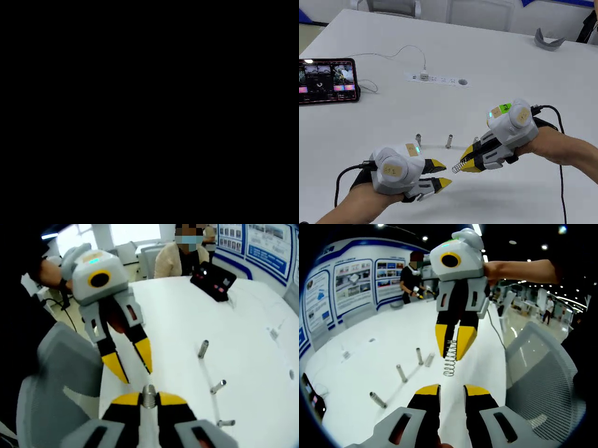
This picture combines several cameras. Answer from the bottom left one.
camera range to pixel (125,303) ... 162 millimeters
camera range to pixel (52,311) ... 2426 millimeters
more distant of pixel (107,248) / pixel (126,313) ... pixel (107,248)
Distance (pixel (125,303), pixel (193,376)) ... 208 millimeters
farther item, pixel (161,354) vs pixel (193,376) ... pixel (161,354)
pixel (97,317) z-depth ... 152 millimeters
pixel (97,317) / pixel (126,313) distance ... 41 millimeters
